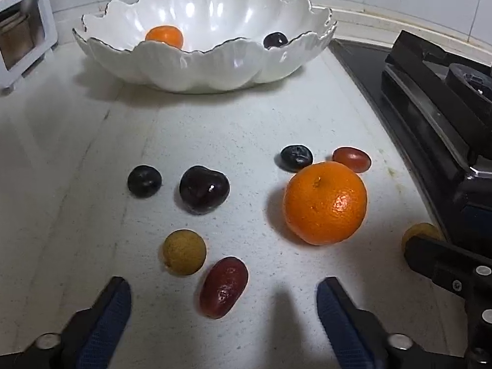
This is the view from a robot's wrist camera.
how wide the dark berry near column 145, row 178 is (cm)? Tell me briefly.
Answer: Somewhere near 2.2 centimetres.
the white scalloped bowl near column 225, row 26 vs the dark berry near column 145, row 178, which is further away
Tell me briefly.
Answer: The white scalloped bowl sits farther back.
